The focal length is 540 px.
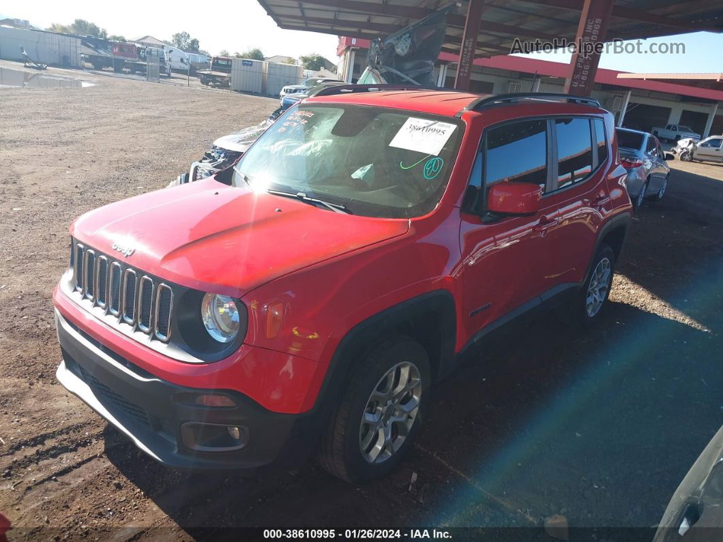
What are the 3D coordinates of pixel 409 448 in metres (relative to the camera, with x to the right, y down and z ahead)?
(0.28, 1.04, 3.17)

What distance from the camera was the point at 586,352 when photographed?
4.85 m

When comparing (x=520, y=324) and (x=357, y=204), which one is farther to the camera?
(x=520, y=324)

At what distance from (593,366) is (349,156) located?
2809mm

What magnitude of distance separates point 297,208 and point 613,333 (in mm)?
3733

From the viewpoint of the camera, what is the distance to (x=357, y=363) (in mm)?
2648

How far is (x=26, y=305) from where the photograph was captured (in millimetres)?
4566

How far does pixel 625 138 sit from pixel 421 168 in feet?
32.5

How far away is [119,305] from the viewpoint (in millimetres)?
2644

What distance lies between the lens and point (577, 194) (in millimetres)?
4324

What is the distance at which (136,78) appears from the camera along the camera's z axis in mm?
42624

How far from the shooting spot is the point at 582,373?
4473mm

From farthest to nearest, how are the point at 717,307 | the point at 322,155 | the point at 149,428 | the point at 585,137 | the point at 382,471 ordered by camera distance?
1. the point at 717,307
2. the point at 585,137
3. the point at 322,155
4. the point at 382,471
5. the point at 149,428

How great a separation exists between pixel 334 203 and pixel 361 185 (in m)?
0.24

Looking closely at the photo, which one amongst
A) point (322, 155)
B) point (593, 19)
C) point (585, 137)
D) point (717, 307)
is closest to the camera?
point (322, 155)

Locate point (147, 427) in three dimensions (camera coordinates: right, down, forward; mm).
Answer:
(-996, 727, 2516)

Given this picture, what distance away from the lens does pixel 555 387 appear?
166 inches

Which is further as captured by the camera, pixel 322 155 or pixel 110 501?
pixel 322 155

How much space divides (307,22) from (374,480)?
18.2 meters

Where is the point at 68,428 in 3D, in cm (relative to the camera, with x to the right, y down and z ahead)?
(-173, 93, 320)

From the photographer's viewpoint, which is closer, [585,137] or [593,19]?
[585,137]

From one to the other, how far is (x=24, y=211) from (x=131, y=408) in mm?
5854

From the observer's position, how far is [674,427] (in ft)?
12.4
